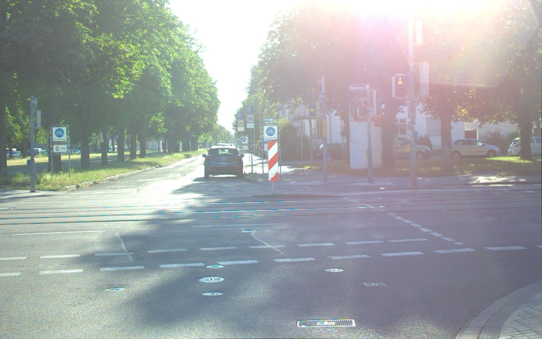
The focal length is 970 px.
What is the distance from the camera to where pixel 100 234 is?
1547 cm

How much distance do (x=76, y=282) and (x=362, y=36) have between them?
2814 centimetres

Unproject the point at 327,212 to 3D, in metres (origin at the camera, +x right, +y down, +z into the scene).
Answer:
(1.14, 0.89, 18.80)

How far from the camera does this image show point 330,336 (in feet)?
25.1

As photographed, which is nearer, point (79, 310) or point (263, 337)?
point (263, 337)

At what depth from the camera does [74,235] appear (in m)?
15.5

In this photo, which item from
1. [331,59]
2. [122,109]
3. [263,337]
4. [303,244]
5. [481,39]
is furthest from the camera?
[122,109]

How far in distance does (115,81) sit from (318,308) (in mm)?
44771

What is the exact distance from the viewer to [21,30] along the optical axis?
117 feet

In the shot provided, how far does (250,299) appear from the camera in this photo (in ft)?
31.2

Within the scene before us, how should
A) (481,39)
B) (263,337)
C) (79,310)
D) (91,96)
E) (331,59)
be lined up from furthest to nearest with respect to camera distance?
1. (91,96)
2. (331,59)
3. (481,39)
4. (79,310)
5. (263,337)

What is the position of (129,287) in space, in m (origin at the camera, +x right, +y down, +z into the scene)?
(-1.48, 1.28, 10.26)

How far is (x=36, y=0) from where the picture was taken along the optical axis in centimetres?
3858

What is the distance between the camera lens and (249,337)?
25.2ft

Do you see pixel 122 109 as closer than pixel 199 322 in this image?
No

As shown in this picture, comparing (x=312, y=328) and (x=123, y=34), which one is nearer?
(x=312, y=328)

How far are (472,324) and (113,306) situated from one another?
11.0 feet

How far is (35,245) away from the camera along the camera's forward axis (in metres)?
14.2

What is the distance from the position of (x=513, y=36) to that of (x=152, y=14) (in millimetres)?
20205

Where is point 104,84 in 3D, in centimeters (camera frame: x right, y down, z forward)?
(-892, -441, 5232)

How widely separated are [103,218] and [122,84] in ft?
122

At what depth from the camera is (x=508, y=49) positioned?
3391 centimetres

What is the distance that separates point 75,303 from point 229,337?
2373 millimetres
